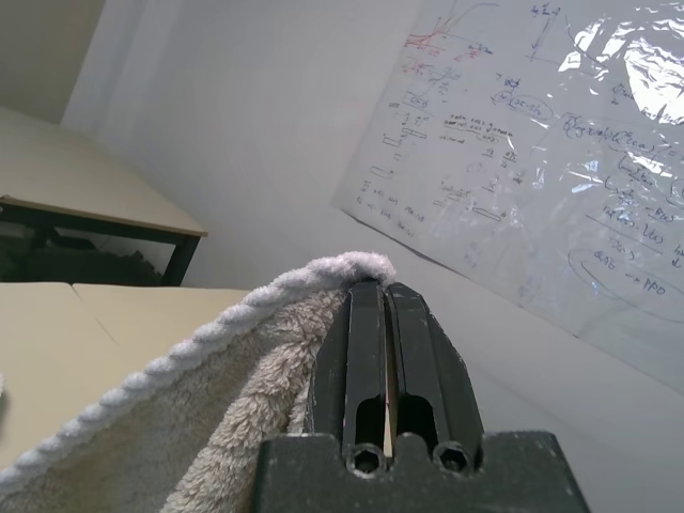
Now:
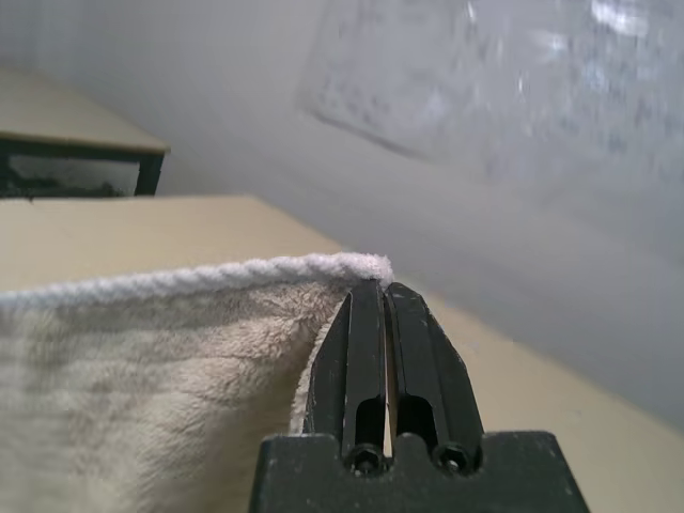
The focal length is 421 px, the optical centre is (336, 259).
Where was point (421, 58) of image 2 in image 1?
[459, 176]
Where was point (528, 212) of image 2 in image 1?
[560, 339]
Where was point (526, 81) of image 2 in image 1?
[562, 210]
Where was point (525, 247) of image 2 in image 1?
[555, 375]
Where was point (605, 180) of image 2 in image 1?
[642, 317]
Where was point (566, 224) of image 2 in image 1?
[601, 358]
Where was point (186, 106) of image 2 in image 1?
[227, 190]
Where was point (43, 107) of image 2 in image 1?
[96, 181]
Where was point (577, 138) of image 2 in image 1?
[613, 271]
